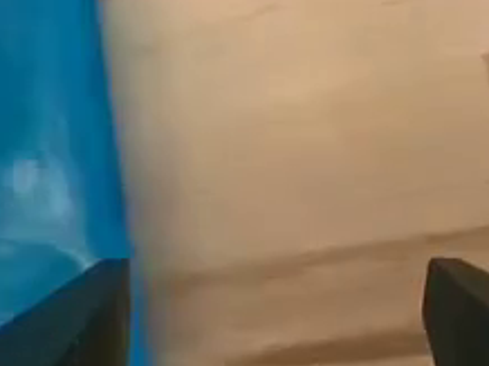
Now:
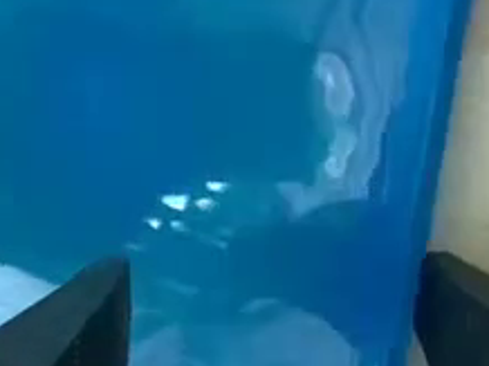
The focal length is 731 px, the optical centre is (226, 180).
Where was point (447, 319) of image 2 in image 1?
on the gripper
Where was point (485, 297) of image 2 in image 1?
on the gripper
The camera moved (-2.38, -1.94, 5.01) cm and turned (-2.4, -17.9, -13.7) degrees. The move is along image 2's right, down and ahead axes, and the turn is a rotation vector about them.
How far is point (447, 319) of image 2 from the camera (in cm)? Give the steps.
Same point in image 1: it moves with the camera, so can't triangulate
Estimated depth ≈ 9.6 cm
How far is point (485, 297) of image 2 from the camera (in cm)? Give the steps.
Same point in image 1: it moves with the camera, so can't triangulate
Estimated depth ≈ 8.8 cm
